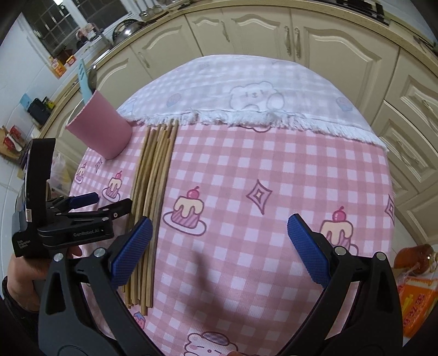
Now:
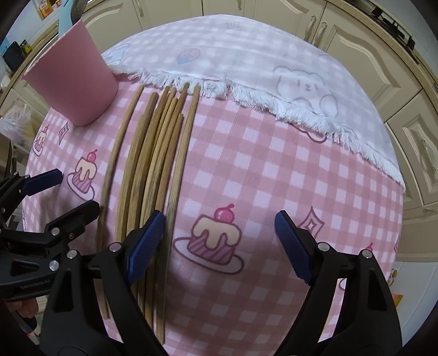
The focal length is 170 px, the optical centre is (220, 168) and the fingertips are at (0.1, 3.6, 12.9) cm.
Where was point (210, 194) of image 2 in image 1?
[185, 182]
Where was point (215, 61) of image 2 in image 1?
[190, 98]
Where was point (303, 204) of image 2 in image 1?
[249, 179]
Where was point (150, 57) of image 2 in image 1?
[150, 106]
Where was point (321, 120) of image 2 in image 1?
[262, 116]
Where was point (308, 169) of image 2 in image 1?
[253, 153]
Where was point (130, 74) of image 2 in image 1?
[137, 120]
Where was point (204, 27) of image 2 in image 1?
[184, 74]
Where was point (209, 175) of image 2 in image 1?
[184, 171]
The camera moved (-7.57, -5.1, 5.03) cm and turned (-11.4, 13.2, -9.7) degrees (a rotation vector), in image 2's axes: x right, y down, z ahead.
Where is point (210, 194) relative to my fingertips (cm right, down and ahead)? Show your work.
Match in image 1: (185, 182)
Lens distortion: small
With the camera's turn undone = (185, 182) rotated by (11.4, -13.2, 9.7) degrees = (142, 138)
Shift in x = 142 − 210 = -68 px
Pixels from centre = 142 − 220 = -78 px
Depth = (focal length × move right − pixels from centre × move ahead) / shift = (170 × (-7.57) − (-78) × 5.03) / (-68) = (-1286.9 − (-392.34)) / (-68) = -894.56 / (-68) = 13.2 cm
Right of the camera = (x − centre x) × depth / focal length = (210 − 220) × 13.2 / 170 = -0.8 cm
Down from the camera = (y − centre y) × depth / focal length = (194 − 168) × 13.2 / 170 = 2.0 cm
Offset = (right, down, depth) − fingertips = (-0.8, 2.0, 13.2) − (0.1, 3.6, 12.9) = (-0.9, -1.6, 0.3) cm
Is that point where the fingertips would close? maybe
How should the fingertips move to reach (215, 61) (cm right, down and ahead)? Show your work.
Match in image 1: (190, 98)
Lens distortion: large, but it mostly cancels out here
With the camera's turn undone = (190, 98) rotated by (11.4, -13.2, 9.7) degrees = (159, 39)
Shift in x = 159 − 215 = -56 px
Pixels from centre = 159 − 220 = -61 px
Depth = (focal length × move right − pixels from centre × move ahead) / shift = (170 × (-7.57) − (-61) × 5.03) / (-56) = (-1286.9 − (-306.83)) / (-56) = -980.07 / (-56) = 17.5 cm
Right of the camera ≈ -0.6 cm
Down from the camera ≈ -12.9 cm
Offset = (right, down, depth) − fingertips = (-0.6, -12.9, 17.5) − (0.1, 3.6, 12.9) = (-0.7, -16.5, 4.6) cm
Is that point where the fingertips would close? no
